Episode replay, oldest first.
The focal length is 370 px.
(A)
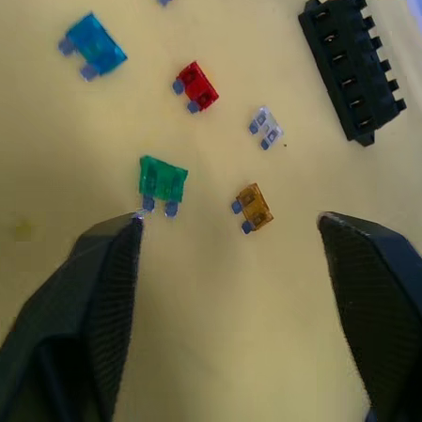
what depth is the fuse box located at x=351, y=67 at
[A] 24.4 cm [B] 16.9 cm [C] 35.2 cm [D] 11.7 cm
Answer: [A] 24.4 cm
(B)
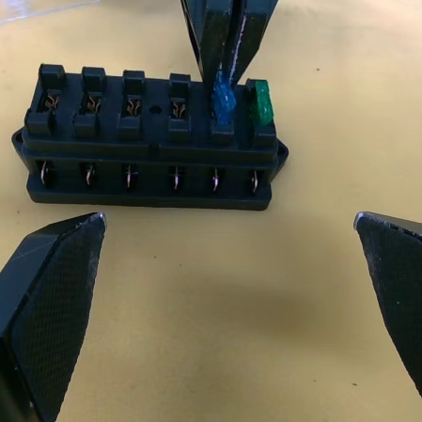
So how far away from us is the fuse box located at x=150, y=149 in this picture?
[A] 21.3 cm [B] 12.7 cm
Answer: [B] 12.7 cm
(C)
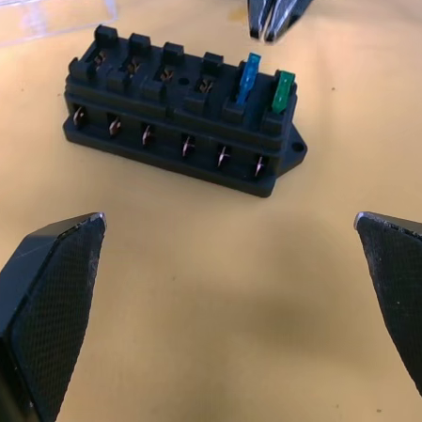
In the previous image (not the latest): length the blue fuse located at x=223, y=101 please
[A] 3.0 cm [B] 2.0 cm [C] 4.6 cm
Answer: [B] 2.0 cm
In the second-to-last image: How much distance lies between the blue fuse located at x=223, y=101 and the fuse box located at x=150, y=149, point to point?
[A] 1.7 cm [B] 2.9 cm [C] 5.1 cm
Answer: [B] 2.9 cm
